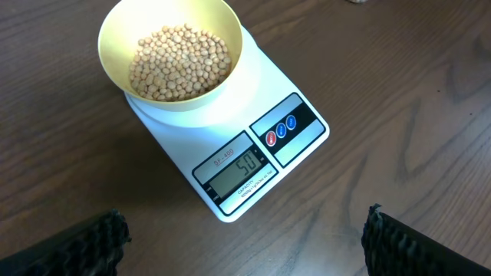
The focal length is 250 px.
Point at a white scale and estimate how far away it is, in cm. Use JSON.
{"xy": [235, 142], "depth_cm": 25.0}
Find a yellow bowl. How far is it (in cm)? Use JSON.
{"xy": [136, 18], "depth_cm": 22.8}
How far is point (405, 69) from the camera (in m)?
0.329
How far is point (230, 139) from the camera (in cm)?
24.9
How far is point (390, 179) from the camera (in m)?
0.276
